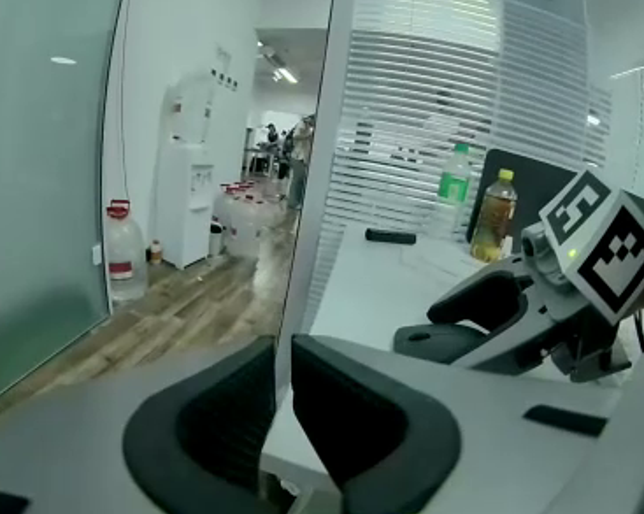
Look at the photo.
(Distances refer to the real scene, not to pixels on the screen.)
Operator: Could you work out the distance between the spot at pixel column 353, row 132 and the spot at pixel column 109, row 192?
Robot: 132.0 centimeters
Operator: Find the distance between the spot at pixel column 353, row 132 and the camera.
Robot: 64.3 centimeters
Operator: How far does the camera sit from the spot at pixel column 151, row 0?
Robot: 85.2 centimeters
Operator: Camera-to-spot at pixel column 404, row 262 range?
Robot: 48.0 centimeters
